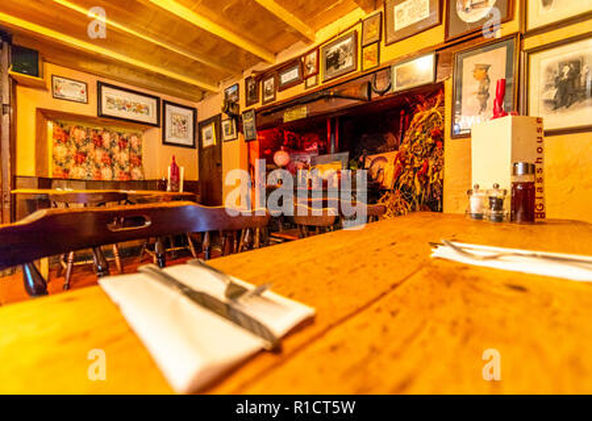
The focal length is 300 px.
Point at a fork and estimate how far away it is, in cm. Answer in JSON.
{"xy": [230, 283], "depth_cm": 31.6}
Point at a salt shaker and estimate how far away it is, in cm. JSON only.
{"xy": [496, 204], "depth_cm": 76.8}
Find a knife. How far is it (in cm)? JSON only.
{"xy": [215, 305], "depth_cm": 28.5}
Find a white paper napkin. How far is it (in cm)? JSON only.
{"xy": [196, 325], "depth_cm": 25.8}
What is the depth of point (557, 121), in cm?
101.6
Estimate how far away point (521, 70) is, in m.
1.084
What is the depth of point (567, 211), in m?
1.017
